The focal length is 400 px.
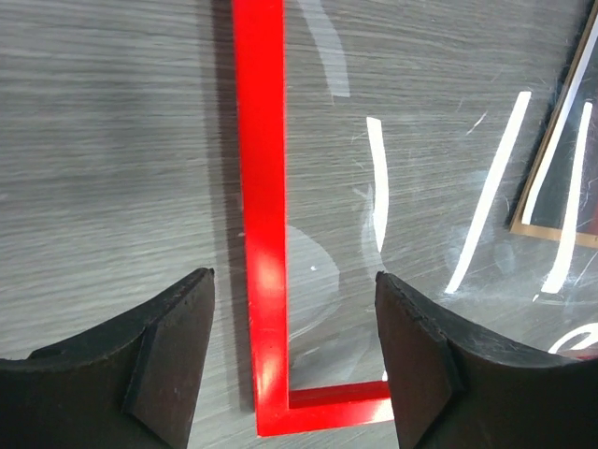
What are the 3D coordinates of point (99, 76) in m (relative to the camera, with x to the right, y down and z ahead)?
(-0.079, -0.059, 0.160)

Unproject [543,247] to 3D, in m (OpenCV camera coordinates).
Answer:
(0.244, 0.023, 0.400)

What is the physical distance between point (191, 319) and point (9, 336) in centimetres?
11.1

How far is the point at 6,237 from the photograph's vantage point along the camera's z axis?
16.0 cm

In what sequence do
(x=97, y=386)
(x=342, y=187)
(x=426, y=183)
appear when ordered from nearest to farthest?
(x=97, y=386)
(x=342, y=187)
(x=426, y=183)

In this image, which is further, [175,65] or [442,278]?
[442,278]

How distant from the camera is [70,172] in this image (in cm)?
16.5

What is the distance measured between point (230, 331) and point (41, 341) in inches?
3.67

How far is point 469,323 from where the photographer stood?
9.3 cm

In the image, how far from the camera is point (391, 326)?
119 millimetres

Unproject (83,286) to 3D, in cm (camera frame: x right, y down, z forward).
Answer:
(-9.8, 2.8, 18.2)

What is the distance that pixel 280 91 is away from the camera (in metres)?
0.19

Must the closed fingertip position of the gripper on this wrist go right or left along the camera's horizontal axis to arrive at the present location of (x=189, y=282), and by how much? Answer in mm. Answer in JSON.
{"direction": "left", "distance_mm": 32}

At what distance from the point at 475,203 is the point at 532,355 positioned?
27.0 centimetres

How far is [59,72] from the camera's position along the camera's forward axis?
153 millimetres

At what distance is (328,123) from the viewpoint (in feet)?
0.73

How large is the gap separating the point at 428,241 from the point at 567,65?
0.619 feet

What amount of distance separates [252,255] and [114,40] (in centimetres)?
11.3

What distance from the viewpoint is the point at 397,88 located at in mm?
241

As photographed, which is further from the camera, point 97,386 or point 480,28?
point 480,28

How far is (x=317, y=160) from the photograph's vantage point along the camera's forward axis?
227 mm

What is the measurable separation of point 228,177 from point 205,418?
0.15m

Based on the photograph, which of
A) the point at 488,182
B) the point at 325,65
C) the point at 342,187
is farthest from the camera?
the point at 488,182

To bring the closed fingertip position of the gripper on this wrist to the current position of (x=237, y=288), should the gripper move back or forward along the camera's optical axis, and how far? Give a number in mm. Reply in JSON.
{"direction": "forward", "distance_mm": 77}

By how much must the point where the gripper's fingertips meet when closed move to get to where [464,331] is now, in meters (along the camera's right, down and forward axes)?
(0.038, 0.004, -0.063)

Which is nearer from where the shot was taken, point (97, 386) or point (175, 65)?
point (97, 386)

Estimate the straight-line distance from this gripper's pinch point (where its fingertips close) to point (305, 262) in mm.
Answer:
96
